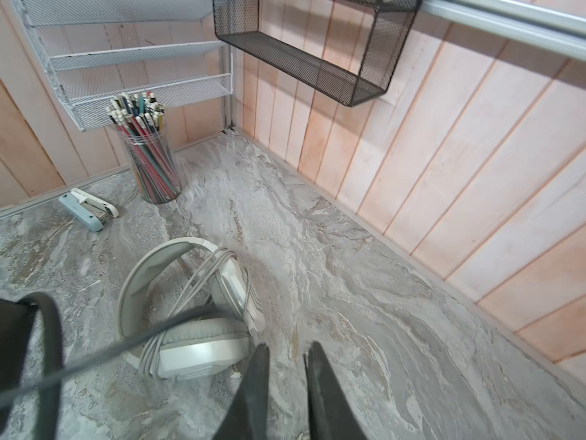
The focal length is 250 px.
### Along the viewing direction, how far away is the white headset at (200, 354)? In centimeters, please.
26.4 cm.

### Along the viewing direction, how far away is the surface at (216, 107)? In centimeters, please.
71.6 cm.

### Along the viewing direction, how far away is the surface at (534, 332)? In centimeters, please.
45.1 cm.

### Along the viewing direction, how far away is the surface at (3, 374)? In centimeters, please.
10.5 cm.

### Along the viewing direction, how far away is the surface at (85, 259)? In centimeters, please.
41.5 cm.

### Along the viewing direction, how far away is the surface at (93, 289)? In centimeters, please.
38.7 cm.

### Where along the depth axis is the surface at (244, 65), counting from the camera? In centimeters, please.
65.9 cm.

